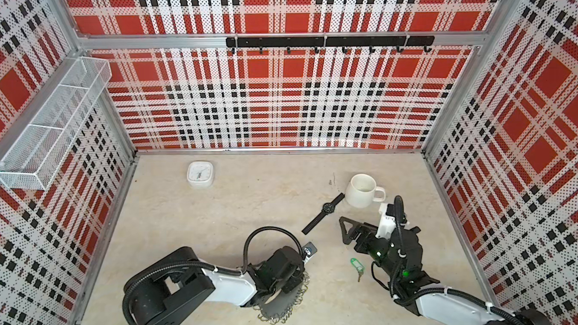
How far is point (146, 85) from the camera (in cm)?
106.1
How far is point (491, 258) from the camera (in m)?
0.936
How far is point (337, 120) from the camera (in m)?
1.218
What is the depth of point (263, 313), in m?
0.845
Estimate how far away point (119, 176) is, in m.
1.221
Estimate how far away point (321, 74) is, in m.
1.046
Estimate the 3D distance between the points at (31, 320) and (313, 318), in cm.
69.8
